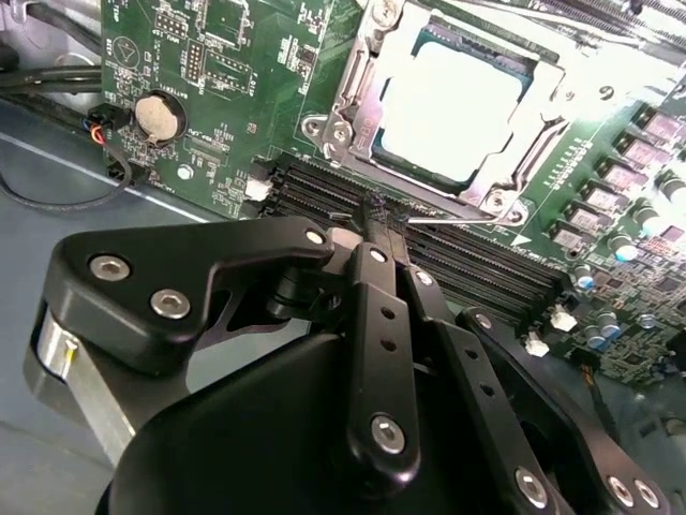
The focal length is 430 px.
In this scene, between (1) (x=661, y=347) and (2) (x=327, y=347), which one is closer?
(2) (x=327, y=347)

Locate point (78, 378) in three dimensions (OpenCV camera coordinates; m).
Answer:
(-0.043, 0.020, 0.069)

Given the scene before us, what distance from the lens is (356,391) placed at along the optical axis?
0.067m

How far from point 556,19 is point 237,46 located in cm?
11.5

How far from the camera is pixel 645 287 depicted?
7.38 inches

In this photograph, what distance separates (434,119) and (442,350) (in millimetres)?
98

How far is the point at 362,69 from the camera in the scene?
0.155 m

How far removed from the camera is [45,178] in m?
0.196

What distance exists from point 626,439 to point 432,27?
7.54 inches

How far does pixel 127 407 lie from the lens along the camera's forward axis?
6.3cm

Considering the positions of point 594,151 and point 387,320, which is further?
point 594,151

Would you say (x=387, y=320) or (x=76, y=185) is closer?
(x=387, y=320)

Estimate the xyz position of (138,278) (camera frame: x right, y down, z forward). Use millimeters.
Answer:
(-35, 4, 72)

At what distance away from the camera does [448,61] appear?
14.6 centimetres

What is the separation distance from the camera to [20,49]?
205mm

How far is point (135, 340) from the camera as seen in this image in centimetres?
6.6

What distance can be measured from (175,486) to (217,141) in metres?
0.166

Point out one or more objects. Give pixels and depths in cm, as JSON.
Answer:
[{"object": "covered cpu", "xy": [450, 101], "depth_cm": 15.3}, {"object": "lowered cover", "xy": [361, 92], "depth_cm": 16.0}]
